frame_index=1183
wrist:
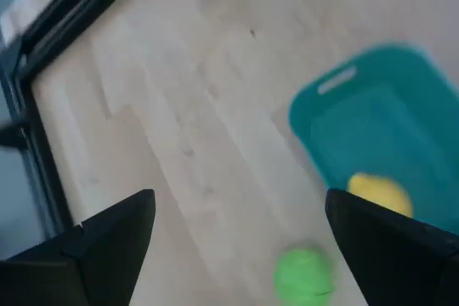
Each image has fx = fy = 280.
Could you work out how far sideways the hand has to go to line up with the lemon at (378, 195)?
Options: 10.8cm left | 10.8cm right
10.8cm right
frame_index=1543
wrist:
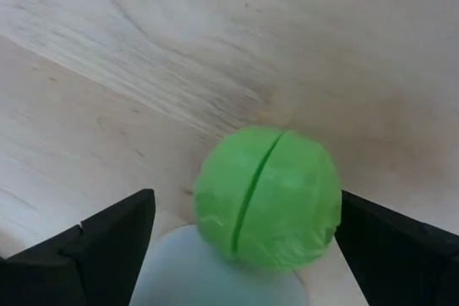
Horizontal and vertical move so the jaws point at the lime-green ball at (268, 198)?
0.5cm right, 1.5cm up
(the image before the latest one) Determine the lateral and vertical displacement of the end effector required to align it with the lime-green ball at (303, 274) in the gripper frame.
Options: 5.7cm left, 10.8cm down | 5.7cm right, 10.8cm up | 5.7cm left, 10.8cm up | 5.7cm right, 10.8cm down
5.7cm right, 10.8cm down
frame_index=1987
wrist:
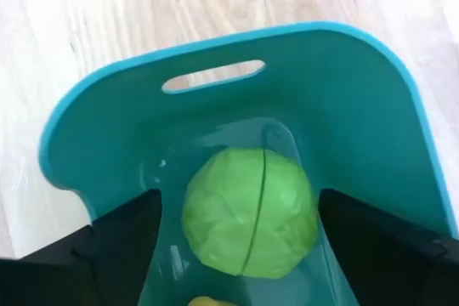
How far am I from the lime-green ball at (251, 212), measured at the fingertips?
2.4cm
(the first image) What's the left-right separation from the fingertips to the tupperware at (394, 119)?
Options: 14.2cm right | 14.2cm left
14.2cm right
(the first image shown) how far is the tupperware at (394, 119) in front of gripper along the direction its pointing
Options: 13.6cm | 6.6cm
13.6cm
